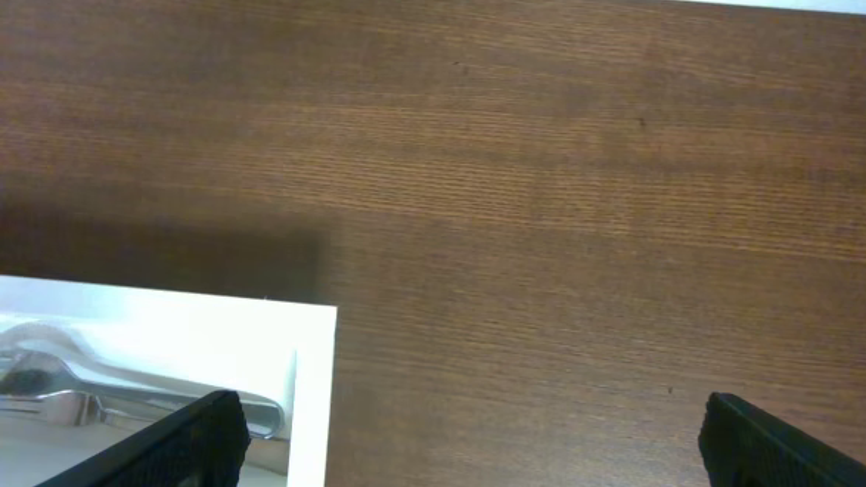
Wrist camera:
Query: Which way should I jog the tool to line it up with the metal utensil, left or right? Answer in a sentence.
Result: Relative to my fingers, the metal utensil is on my left.
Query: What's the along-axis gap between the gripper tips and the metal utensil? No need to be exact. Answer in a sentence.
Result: The metal utensil lies ahead of the gripper tips, along the gripper axis, by 15 cm.
